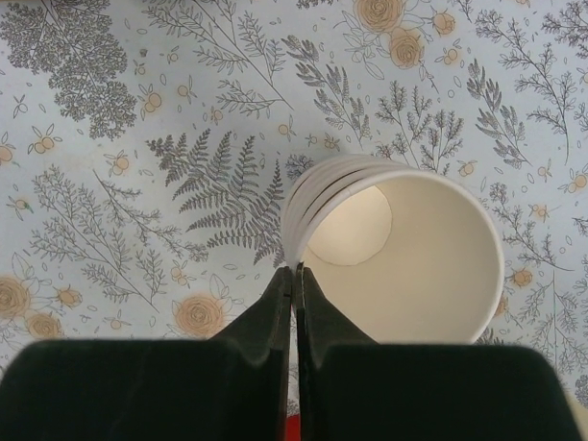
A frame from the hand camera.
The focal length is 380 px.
The point at column 115, row 17 is at a depth of 30 centimeters.
The estimated depth of the point at column 440, row 412 from the camera is 3 centimeters.
The point at column 32, row 361 has a depth from the camera of 3 centimeters.
Measured from the camera, the closer of the point at column 469, row 430 and the point at column 271, row 6 is the point at column 469, row 430.
From the lens, the point at column 575, row 161 is about 35 centimeters away.
The distance from the camera to the point at column 335, row 30 is 31 centimeters.
The straight-line distance between the point at column 32, row 361 and the point at column 440, row 412 is 4 centimeters.
